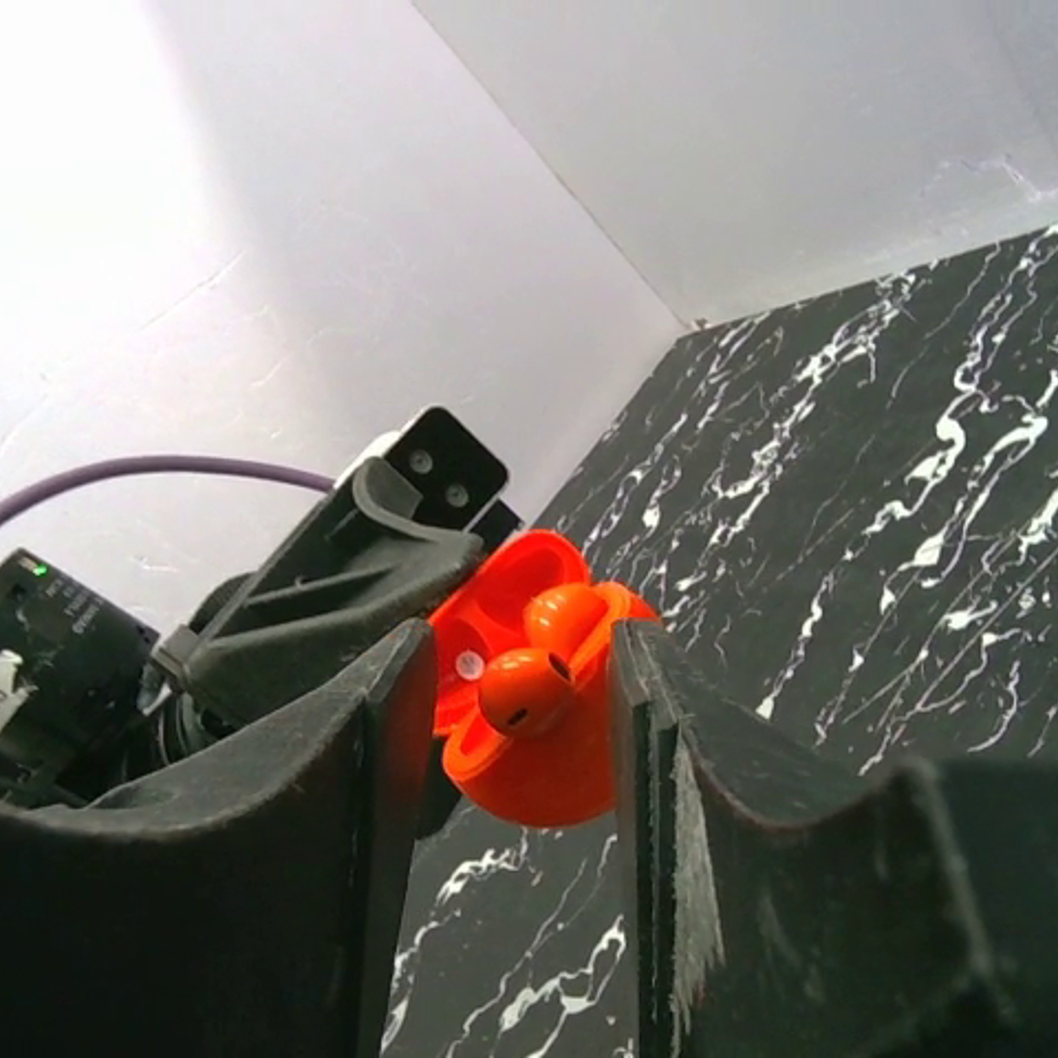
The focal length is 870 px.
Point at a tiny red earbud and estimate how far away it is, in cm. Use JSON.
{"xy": [525, 688], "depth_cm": 15.3}
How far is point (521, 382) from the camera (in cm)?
79.1
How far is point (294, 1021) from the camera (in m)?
0.07
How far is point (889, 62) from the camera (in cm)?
53.4
